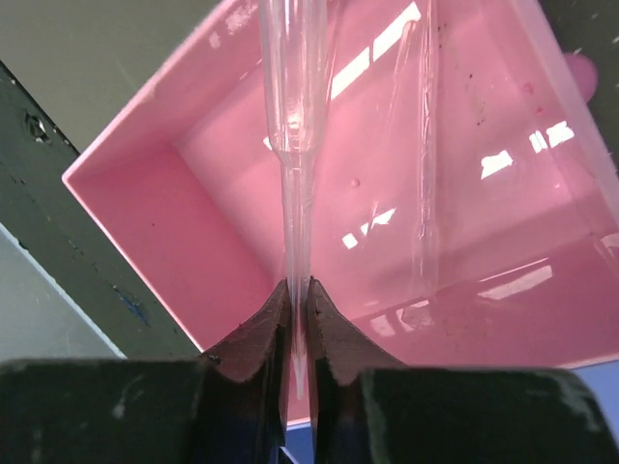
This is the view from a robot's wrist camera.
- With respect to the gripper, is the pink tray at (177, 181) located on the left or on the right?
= left
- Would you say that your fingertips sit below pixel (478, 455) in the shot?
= no
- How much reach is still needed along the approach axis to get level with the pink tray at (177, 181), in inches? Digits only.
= 2.9
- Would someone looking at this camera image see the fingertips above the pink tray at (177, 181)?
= no
